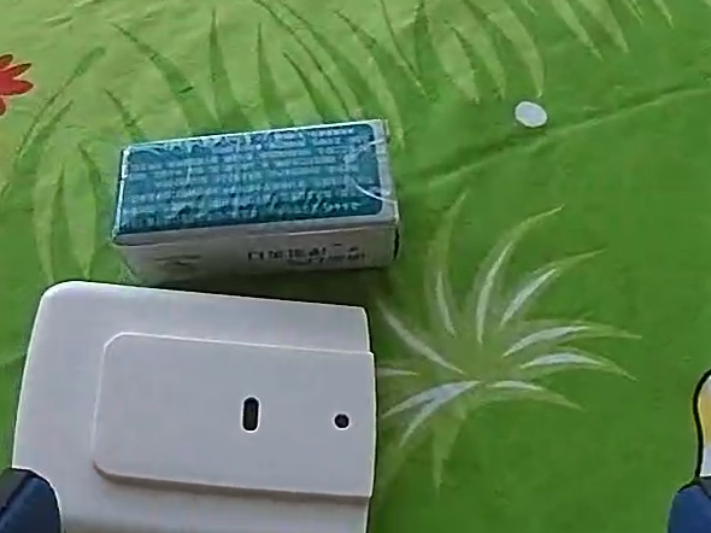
Query: Does the width of the teal box at pixel column 256, row 203 exceed 90 mm? Write 1 for yes and 0 for no.
Result: 0
Query: what length is the teal box at pixel column 256, row 203
[mm] Digits only.
Result: 68
Query: Quick check: how far is the green cartoon cloth at pixel column 698, row 6 from the teal box at pixel column 256, row 203, in mm? Digits only.
Result: 183
Query: In this image, which is closer: the green cartoon cloth or the teal box at pixel column 256, row 203?
Result: teal box
